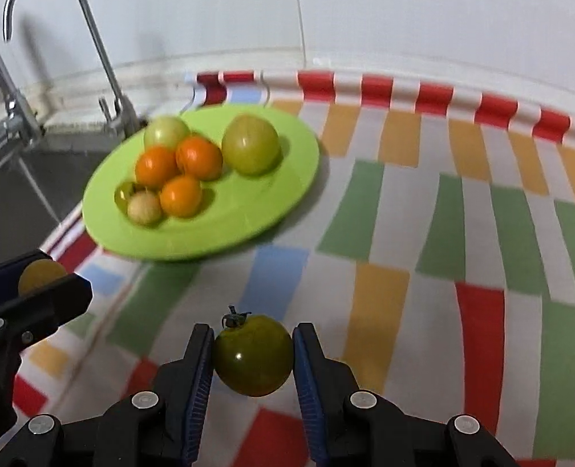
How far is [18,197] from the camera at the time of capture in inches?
15.32

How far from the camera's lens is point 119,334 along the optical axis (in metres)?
0.21

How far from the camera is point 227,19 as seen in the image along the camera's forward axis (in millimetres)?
372

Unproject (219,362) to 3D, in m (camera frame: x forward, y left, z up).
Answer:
(0.107, 0.022, -0.042)

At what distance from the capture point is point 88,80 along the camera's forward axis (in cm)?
49.0

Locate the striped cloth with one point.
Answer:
(505, 245)

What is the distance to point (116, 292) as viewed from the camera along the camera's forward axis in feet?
0.76

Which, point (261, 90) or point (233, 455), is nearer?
point (233, 455)

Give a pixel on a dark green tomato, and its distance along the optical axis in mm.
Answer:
[254, 354], 105 mm

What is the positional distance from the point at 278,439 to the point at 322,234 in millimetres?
145

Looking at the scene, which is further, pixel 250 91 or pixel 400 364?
pixel 250 91

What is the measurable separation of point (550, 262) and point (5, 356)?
32.0 cm

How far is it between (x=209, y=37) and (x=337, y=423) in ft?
1.49

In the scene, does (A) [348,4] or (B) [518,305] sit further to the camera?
(A) [348,4]

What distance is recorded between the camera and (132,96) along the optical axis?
1.574 feet

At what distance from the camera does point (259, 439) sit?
0.16 m

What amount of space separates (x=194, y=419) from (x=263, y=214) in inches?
7.46

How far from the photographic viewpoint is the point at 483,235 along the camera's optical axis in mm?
240

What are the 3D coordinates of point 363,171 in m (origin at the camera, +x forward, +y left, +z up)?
(0.302, -0.067, 0.054)
